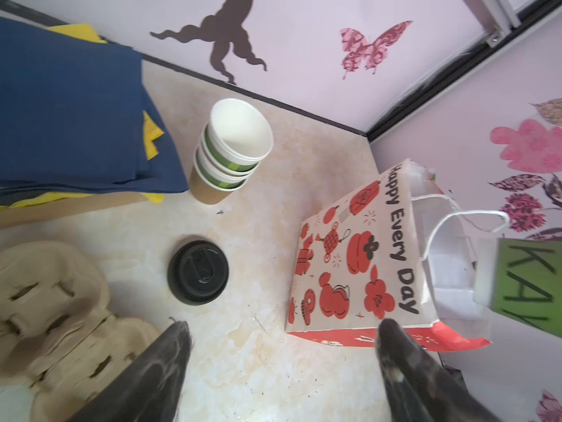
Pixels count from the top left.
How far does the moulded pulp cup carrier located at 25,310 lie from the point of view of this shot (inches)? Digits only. 9.8
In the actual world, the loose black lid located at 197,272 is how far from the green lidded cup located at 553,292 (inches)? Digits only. 14.6
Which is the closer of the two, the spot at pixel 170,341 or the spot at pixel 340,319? spot at pixel 170,341
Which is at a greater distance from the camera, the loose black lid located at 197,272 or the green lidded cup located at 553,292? loose black lid
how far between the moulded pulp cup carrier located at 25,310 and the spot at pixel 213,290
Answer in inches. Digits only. 7.7
